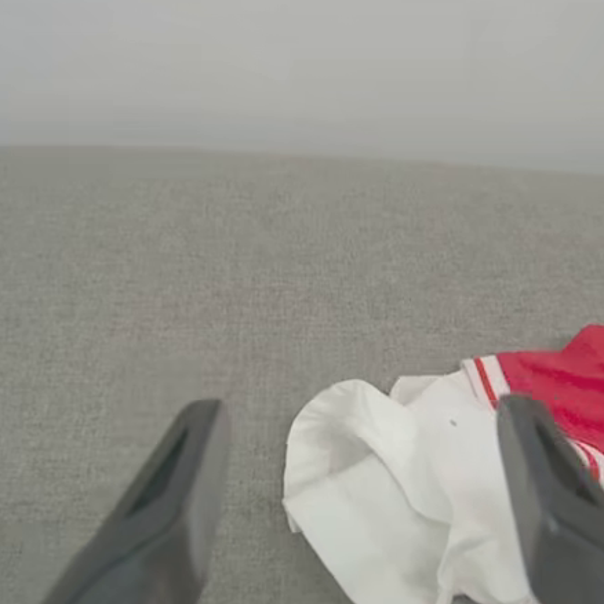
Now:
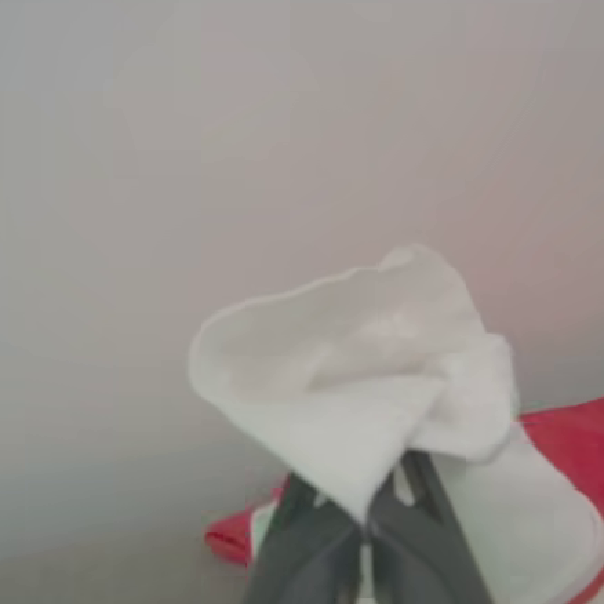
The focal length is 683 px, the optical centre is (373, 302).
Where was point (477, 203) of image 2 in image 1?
out of view
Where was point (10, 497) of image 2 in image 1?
[95, 128]
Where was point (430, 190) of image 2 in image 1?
out of view
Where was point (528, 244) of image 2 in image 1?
out of view
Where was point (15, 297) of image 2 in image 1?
out of view
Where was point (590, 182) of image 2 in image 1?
out of view
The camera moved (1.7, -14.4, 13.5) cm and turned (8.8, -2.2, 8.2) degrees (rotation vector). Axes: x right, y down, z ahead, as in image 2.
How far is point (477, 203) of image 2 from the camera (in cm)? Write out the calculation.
Match in image 1: out of view, so can't triangulate
Depth by eye ≈ 35.7 cm
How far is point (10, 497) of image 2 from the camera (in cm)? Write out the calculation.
Match in image 1: (95, 128)
Lens distortion: small
Without the rotation = (95, 128) rotated by (-8.8, 2.2, -8.2) degrees = (117, 275)
Shift in y = 275 - 497 = -222 px
Pixels from centre = 275 - 302 = -27 px
Depth = (focal length * move down - pixels from centre * move ahead) / shift = (683 * (-14.4) - (-27) * 13.5) / (-222) = (-9835.2 - (-364.5)) / (-222) = -9470.7 / (-222) = 42.7 cm
